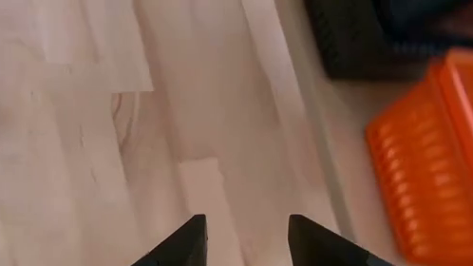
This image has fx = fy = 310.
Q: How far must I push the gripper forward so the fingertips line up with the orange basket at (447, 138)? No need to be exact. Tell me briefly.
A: The orange basket at (447, 138): 50mm.
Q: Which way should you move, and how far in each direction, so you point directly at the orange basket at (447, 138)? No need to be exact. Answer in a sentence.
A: I'd say 99mm to the right and 19mm up.
